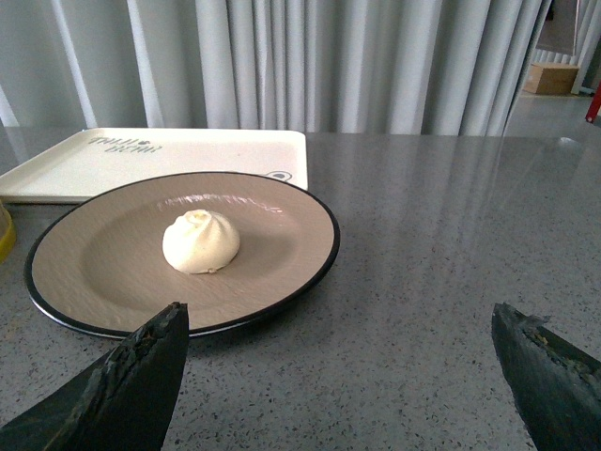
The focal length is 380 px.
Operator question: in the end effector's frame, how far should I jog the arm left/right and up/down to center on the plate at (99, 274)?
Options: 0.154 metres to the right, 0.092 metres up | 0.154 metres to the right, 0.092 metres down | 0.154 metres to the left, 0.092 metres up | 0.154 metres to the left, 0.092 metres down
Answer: 0.154 metres to the left, 0.092 metres down
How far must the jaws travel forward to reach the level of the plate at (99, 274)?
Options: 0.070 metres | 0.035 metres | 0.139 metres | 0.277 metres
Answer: 0.139 metres
